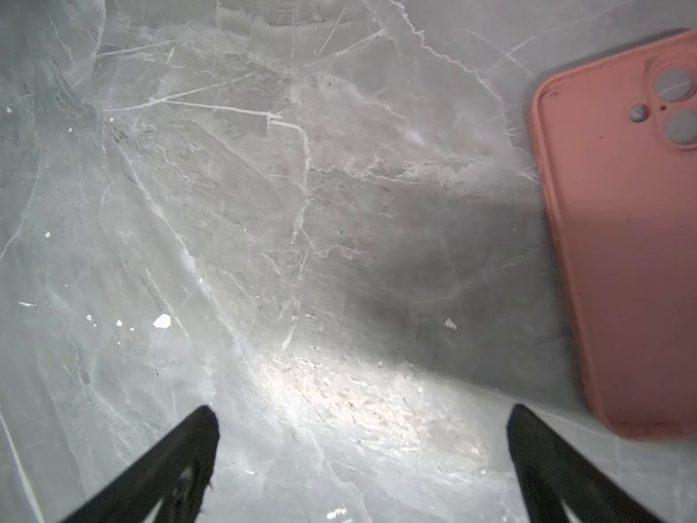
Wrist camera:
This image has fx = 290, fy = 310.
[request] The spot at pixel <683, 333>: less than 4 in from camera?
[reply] no
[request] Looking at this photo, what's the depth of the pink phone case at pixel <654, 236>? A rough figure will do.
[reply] It's roughly 12 cm from the lens.
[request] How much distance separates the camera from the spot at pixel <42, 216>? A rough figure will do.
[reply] Close to 23 cm.
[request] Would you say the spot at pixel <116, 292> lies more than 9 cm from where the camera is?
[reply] yes
